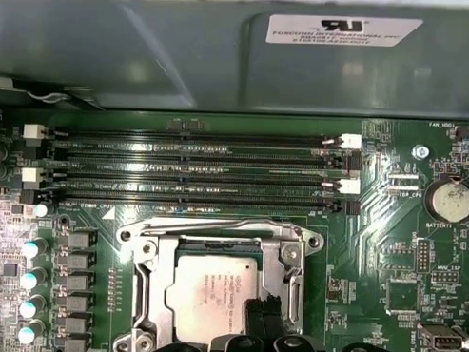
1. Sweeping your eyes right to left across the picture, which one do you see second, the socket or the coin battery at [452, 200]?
The socket
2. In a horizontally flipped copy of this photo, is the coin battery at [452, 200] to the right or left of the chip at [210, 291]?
Left
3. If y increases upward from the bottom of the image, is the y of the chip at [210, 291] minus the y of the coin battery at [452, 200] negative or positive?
Negative
